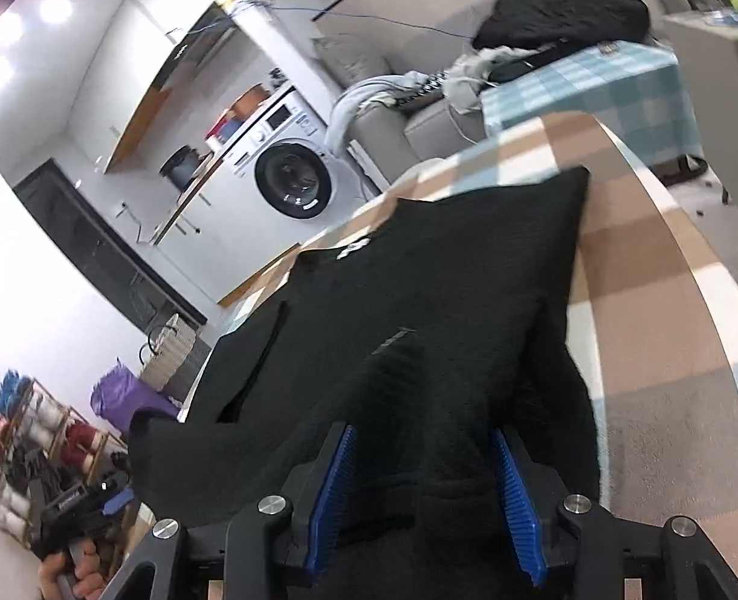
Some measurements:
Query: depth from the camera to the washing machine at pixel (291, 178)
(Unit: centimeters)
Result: Roughly 249.0 centimeters.
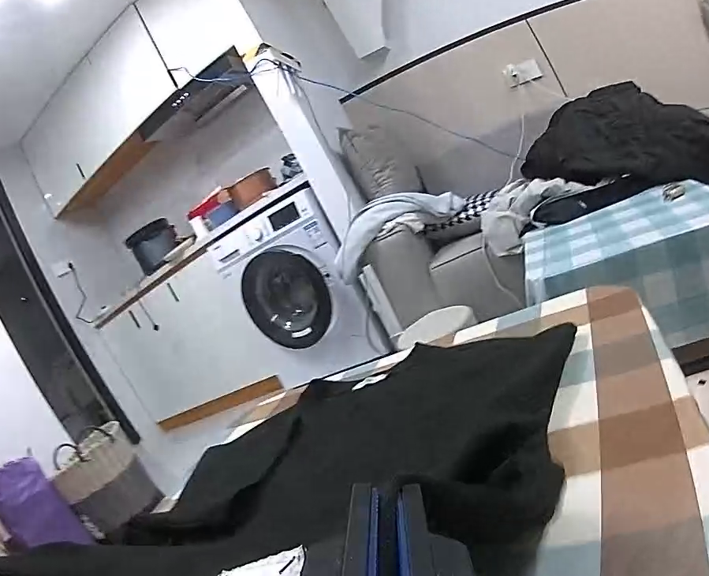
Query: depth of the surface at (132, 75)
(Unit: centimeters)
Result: Roughly 300.3 centimeters.
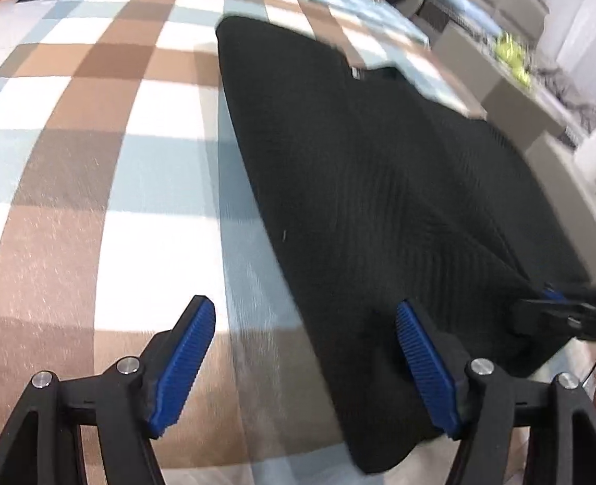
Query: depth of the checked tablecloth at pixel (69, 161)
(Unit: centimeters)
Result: Roughly 18.1 centimeters.
